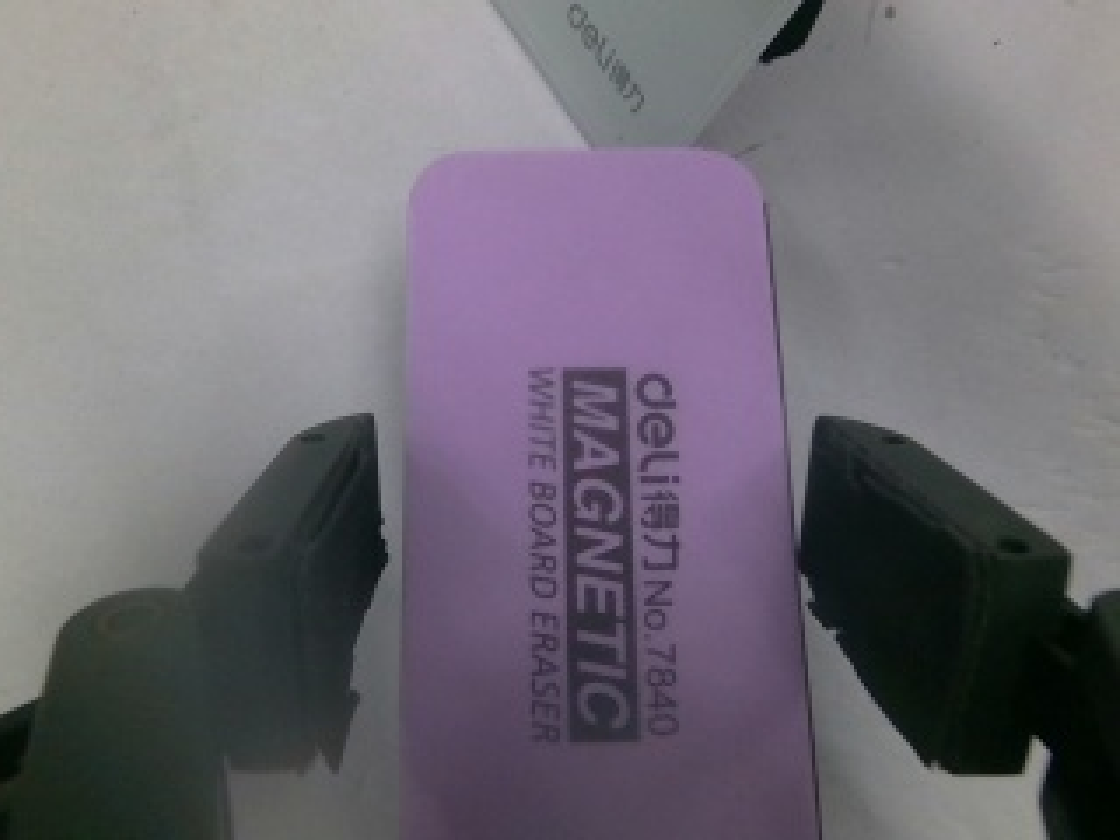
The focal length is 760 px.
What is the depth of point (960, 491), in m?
0.07
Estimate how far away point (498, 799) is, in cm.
7.7
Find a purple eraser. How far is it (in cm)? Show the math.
Location: (603, 680)
Endpoints: (407, 495), (789, 495)
Size in pixels = 789 − 407 = 382 px
Real size ≈ 4.2 cm
Depth = focal length × real size ÷ size in pixels = 760 × 4.2 ÷ 382 = 8.4 cm
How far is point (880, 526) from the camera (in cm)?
7.5
